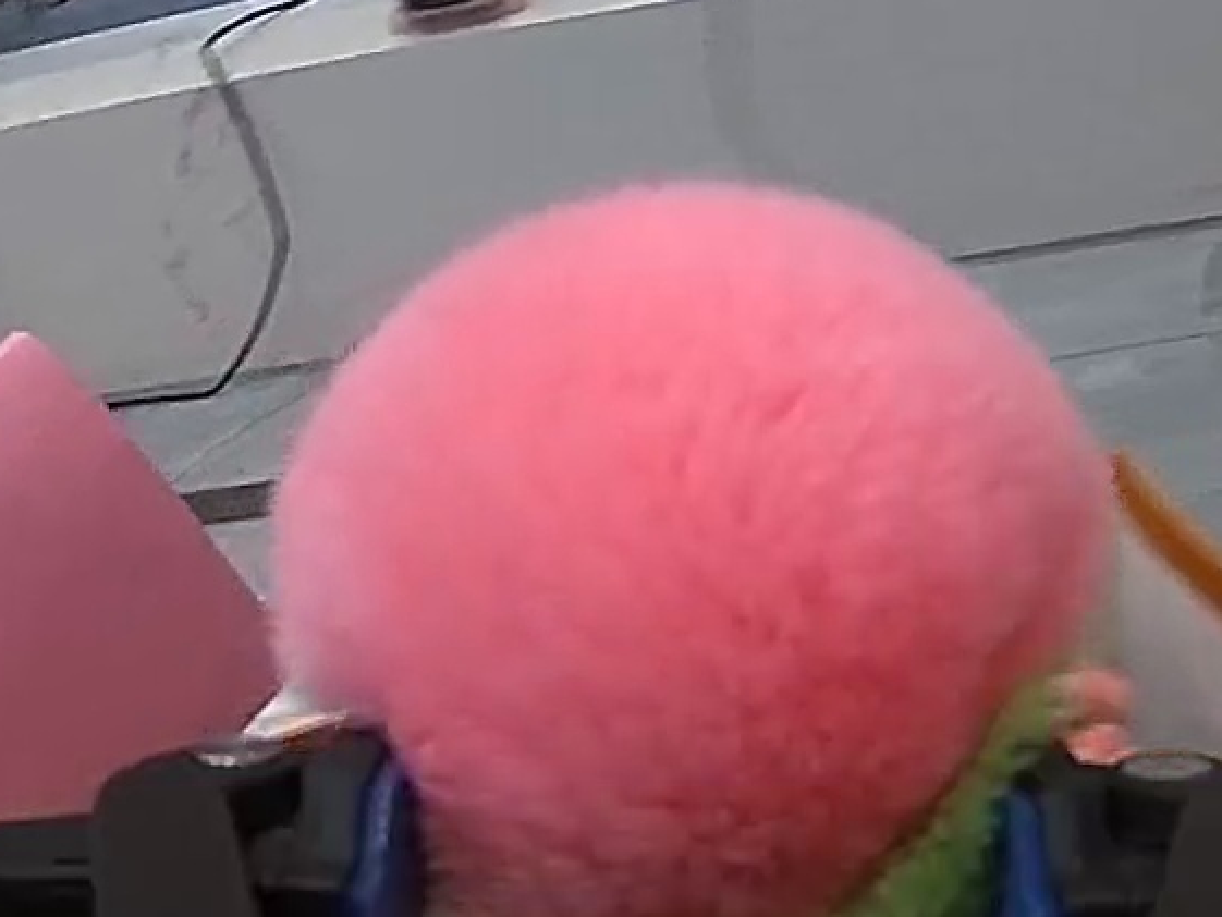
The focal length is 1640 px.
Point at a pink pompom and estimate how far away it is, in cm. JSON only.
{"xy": [693, 521], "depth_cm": 10.3}
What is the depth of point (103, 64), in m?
1.541
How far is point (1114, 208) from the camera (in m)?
1.533
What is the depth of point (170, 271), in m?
1.518
